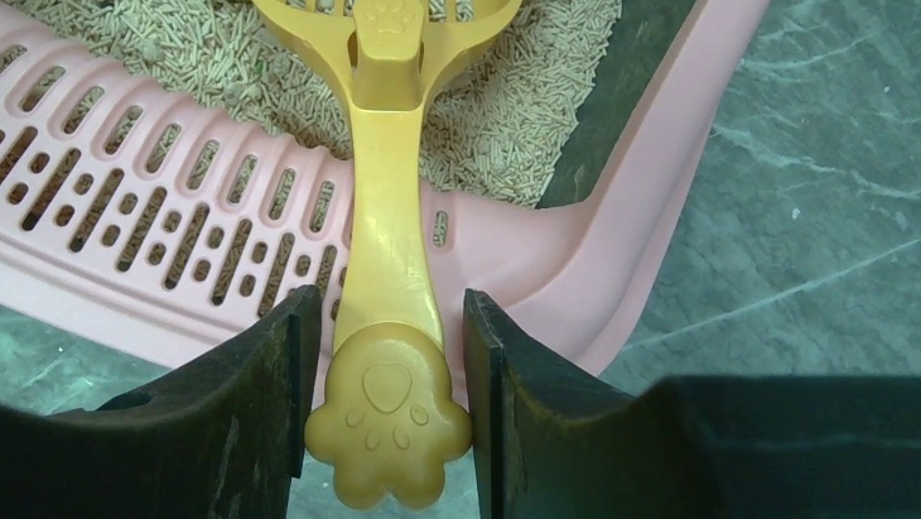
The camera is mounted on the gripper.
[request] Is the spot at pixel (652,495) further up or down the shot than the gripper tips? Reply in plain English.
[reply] In the shot, the spot at pixel (652,495) appears further down.
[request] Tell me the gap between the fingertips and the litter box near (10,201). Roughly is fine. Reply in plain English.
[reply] Straight-line range from the fingertips to the litter box near (10,201): 11 cm.
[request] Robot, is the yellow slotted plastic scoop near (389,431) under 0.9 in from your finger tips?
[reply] No
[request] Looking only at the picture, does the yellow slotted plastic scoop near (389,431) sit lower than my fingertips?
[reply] Yes.
